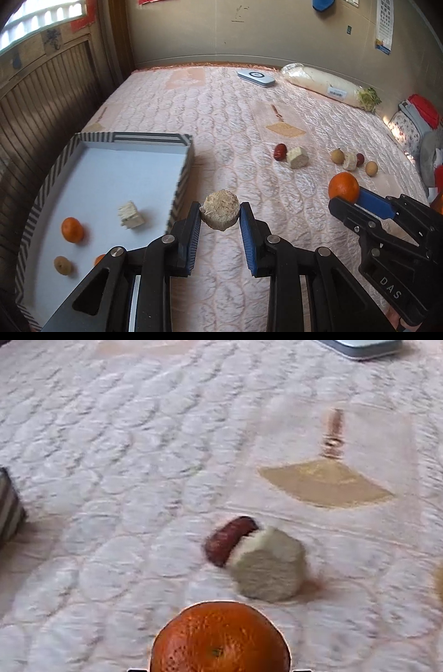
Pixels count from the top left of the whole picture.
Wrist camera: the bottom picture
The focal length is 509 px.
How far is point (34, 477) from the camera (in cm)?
31.0
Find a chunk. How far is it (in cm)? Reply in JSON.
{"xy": [270, 565], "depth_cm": 20.6}
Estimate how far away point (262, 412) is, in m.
0.335
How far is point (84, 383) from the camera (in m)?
0.413
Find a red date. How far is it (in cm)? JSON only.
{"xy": [229, 539], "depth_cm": 22.9}
